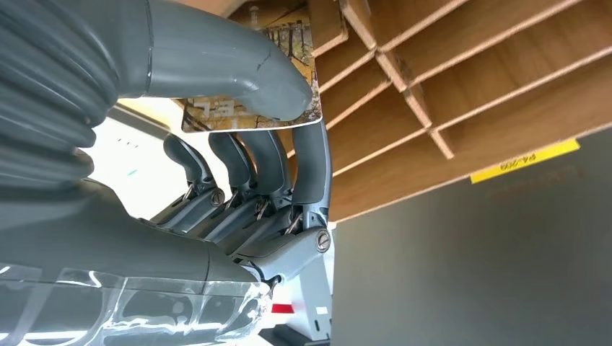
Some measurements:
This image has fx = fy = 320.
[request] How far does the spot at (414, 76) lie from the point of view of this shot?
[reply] about 13.1 cm
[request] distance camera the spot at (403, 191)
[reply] about 17.8 cm
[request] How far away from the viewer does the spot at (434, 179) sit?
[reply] about 16.7 cm
